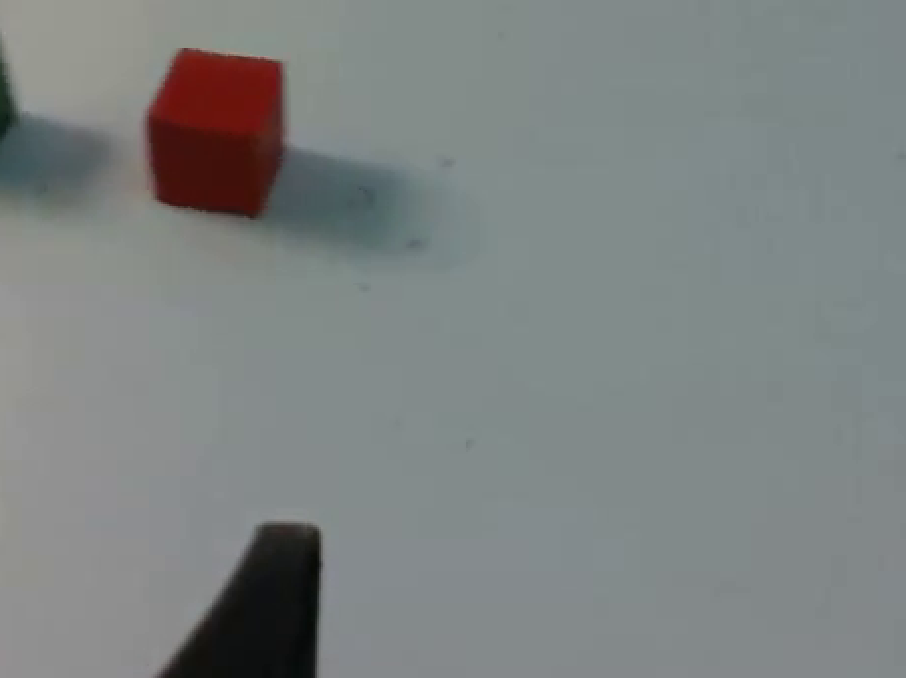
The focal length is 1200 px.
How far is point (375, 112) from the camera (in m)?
0.588
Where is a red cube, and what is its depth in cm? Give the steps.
Pixel: (215, 129)
Opposite edges: (204, 211), (225, 54)
Size in pixels = √((225 − 204)² + (211 − 54)²) = 158 px
Real size ≈ 7.0 cm
Depth = focal length × real size / size in pixels = 1200 × 7.0 / 158 = 53.2 cm
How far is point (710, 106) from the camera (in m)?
0.592
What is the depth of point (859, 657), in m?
0.409
